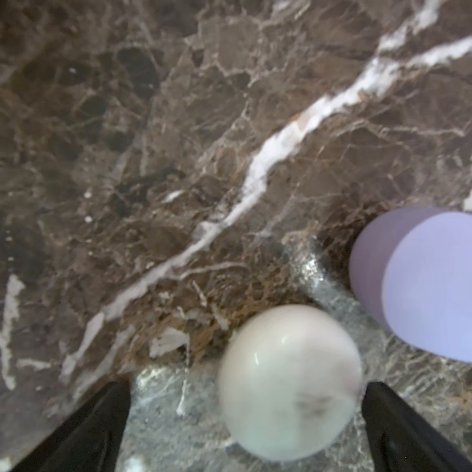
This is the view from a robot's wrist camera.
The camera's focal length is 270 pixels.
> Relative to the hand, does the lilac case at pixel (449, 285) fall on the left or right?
right
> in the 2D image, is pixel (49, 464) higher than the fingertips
no
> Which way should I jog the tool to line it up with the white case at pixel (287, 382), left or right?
right
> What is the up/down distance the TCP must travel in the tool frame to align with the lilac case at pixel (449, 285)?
up by 0.041 m
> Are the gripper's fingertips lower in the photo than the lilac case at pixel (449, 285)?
yes
